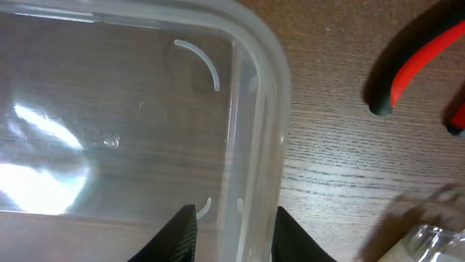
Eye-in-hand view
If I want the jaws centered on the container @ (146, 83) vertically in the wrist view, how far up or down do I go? 3.5 cm up in the wrist view.
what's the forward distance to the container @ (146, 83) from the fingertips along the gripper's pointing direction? Still 7.9 cm.
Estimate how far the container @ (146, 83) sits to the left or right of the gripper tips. Looks like 5.5 cm to the left.
